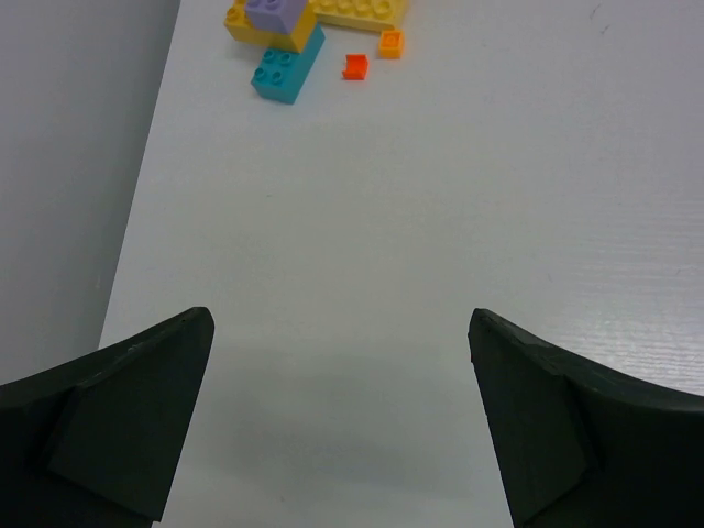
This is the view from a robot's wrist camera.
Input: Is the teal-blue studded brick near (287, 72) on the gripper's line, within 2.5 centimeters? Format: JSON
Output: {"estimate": false}
